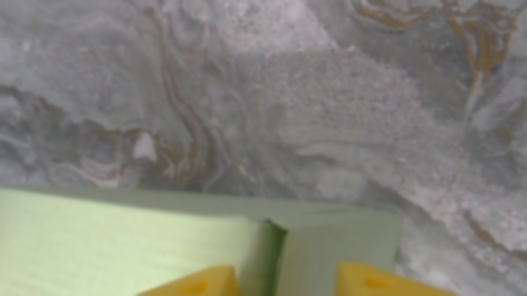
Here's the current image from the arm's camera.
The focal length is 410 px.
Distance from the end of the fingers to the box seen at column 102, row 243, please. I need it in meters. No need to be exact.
0.06 m
